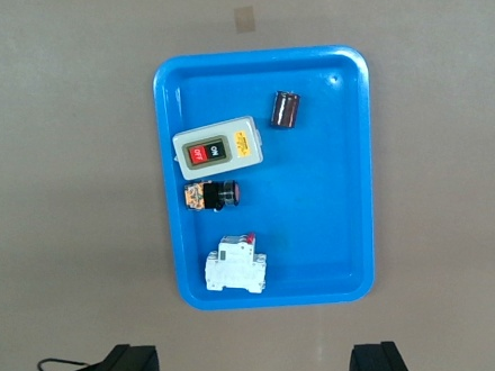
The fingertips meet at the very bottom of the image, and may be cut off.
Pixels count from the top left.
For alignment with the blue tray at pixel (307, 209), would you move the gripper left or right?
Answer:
The blue tray at pixel (307, 209)? right.
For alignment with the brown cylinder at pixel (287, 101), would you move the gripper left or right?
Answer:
The brown cylinder at pixel (287, 101)? right.
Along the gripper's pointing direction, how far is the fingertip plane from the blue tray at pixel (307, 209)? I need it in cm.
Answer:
42.8 cm along the approach axis.
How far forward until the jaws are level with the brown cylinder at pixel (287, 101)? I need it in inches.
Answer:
15.1 in more.
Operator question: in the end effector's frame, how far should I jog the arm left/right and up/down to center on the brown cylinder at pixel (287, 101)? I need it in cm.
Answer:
You'd move 1.5 cm to the right and 15.3 cm up.
